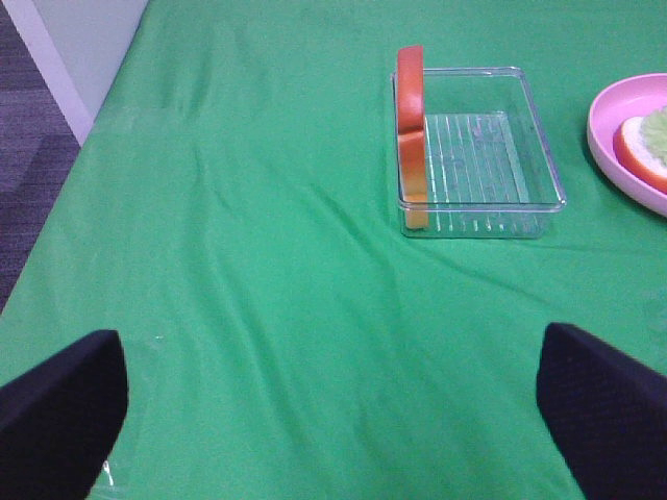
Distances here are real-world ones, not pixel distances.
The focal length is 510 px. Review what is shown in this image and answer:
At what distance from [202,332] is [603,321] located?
310 mm

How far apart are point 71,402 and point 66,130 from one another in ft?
6.472

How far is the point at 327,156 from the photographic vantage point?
527 millimetres

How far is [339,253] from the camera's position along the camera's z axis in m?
0.448

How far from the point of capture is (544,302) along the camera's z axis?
16.14 inches

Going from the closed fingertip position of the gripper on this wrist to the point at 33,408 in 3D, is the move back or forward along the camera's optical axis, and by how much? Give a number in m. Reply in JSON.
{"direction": "back", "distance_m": 0.035}

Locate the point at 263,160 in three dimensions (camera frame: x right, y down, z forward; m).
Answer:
(-0.070, -0.068, 0.527)

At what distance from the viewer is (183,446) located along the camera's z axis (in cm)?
35.0

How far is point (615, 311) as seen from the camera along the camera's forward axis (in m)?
0.403

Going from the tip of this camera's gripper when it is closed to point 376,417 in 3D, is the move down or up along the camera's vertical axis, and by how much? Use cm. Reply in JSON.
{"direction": "down", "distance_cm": 10.0}

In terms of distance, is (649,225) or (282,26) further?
(282,26)

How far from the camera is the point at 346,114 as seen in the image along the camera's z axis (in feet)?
1.872

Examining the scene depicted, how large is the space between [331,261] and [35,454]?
359mm

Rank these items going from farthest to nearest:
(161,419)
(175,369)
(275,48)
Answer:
(275,48), (175,369), (161,419)

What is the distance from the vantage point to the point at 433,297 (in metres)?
0.416

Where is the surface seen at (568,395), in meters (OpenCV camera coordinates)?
(0.049, 0.035, 0.108)

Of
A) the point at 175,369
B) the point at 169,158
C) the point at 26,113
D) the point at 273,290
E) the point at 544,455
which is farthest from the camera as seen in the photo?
the point at 26,113

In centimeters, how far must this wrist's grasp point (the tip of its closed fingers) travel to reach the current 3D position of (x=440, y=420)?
26.5

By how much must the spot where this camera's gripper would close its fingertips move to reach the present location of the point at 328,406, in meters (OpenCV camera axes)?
(-0.002, 0.095, 0.242)

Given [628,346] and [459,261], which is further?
[459,261]

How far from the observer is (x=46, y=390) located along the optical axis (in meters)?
0.090

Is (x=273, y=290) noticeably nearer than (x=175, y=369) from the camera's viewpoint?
No

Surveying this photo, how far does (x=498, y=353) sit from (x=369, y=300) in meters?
0.105

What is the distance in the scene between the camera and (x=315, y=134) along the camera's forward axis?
55.1 centimetres

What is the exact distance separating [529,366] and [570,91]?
34.9 cm

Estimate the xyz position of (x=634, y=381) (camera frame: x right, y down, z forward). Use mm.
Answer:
(52, 27, 90)

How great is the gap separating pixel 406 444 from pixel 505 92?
0.374 m
